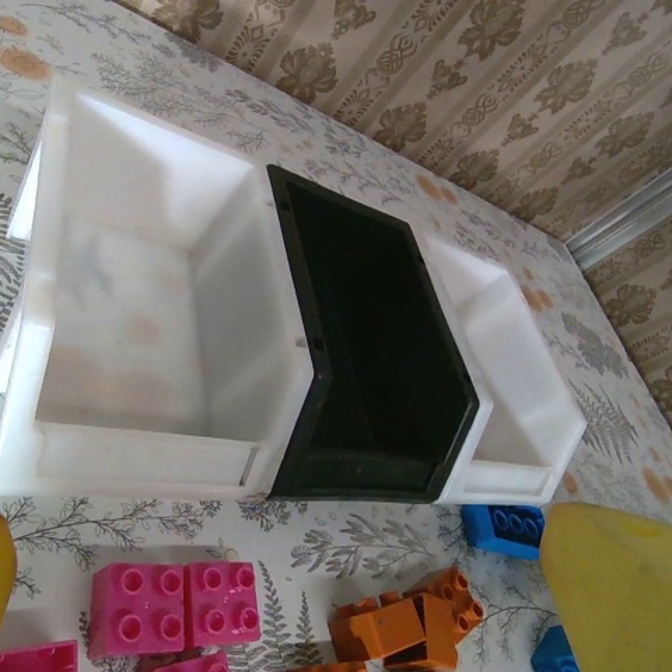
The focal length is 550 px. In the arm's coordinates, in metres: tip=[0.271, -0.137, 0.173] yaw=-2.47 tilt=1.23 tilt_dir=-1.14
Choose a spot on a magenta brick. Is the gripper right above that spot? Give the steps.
Magenta brick: pixel (58, 651)
Going straight down, the gripper lands at: (51, 661)
Gap right in the image: about 0.002 m
Gap up in the image: about 0.003 m
Image right, in the arm's axes = (cos(yaw), sin(yaw)) = (cos(-2.47), sin(-2.47)) = (-0.783, -0.622)
Image up, in the arm's axes = (-sin(yaw), cos(yaw)) = (0.622, -0.783)
Move = gap right * image right + gap up * image up = 0.002 * (-0.783, -0.622) + 0.003 * (0.622, -0.783) = (0.000, -0.004) m
Goal = tip + move = (0.271, -0.137) + (0.000, -0.004) = (0.271, -0.141) m
Distance to move = sqrt(0.000^2 + (-0.004)^2) = 0.004 m
Lined up (within 0.02 m)? 0.004 < 0.02, so yes
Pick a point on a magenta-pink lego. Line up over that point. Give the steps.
Magenta-pink lego: pixel (223, 608)
Going straight down, the gripper lands at: (51, 661)
Gap right in the image: about 0.066 m
Gap up in the image: about 0.025 m
Image right, in the arm's axes = (cos(yaw), sin(yaw)) = (cos(-2.47), sin(-2.47)) = (-0.783, -0.622)
Image up, in the arm's axes = (-sin(yaw), cos(yaw)) = (0.622, -0.783)
Move = gap right * image right + gap up * image up = 0.066 * (-0.783, -0.622) + 0.025 * (0.622, -0.783) = (-0.036, -0.061) m
Goal = tip + move = (0.271, -0.137) + (-0.036, -0.061) = (0.235, -0.198) m
Distance to move = sqrt((-0.036)^2 + (-0.061)^2) = 0.071 m
Already lined up (within 0.02 m)? 0.071 >= 0.02, so no
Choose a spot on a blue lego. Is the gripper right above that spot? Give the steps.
Blue lego: pixel (508, 531)
Going straight down, the gripper lands at: (51, 661)
Gap right in the image: about 0.276 m
Gap up in the image: about 0.098 m
Image right, in the arm's axes = (cos(yaw), sin(yaw)) = (cos(-2.47), sin(-2.47)) = (-0.783, -0.622)
Image up, in the arm's axes = (-sin(yaw), cos(yaw)) = (0.622, -0.783)
Move = gap right * image right + gap up * image up = 0.276 * (-0.783, -0.622) + 0.098 * (0.622, -0.783) = (-0.155, -0.248) m
Goal = tip + move = (0.271, -0.137) + (-0.155, -0.248) = (0.116, -0.385) m
Distance to move = sqrt((-0.155)^2 + (-0.248)^2) = 0.292 m
Lined up (within 0.02 m)? 0.292 >= 0.02, so no
